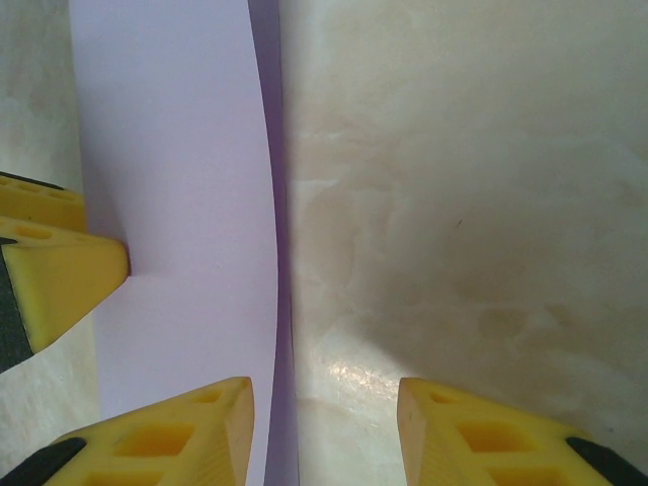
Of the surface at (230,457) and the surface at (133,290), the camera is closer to the surface at (230,457).
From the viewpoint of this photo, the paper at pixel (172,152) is 150 mm away.
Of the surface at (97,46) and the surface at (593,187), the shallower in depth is the surface at (593,187).
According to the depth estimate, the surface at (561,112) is 76 mm from the camera.
